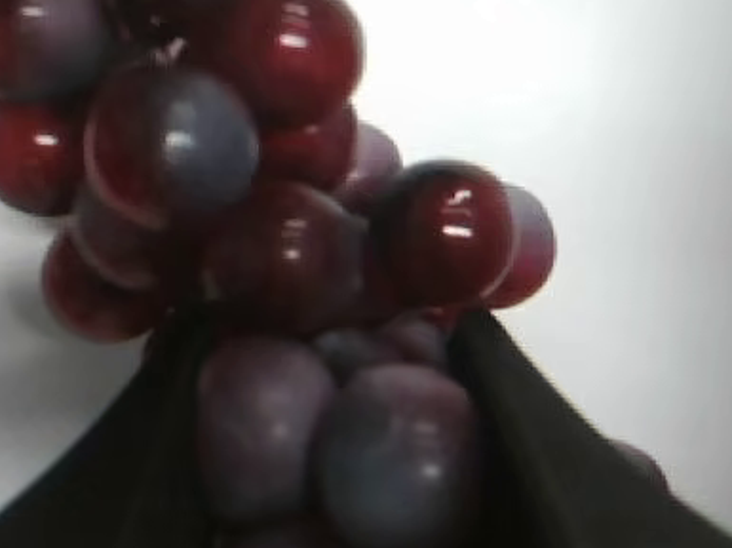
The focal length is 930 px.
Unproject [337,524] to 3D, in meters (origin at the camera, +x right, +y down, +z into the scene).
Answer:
(-0.003, 0.024, 0.093)

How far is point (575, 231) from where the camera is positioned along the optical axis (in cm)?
14.7

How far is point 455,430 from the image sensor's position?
92 millimetres

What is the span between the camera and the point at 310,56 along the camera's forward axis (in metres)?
0.095

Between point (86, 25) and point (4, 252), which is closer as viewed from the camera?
point (86, 25)

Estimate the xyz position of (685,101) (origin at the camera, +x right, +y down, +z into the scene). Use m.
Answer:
(0.050, -0.027, 0.146)

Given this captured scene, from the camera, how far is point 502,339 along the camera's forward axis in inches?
4.35

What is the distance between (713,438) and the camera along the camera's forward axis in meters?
0.152

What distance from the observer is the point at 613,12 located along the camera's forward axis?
0.144 metres

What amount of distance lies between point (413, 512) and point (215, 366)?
0.028m

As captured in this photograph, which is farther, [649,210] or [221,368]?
[649,210]

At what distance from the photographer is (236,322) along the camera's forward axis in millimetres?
103

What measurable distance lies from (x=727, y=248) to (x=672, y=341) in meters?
0.017

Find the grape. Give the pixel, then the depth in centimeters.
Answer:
[231,143], 9.1 centimeters

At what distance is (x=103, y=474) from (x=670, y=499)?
4.9cm

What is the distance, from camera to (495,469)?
88 millimetres
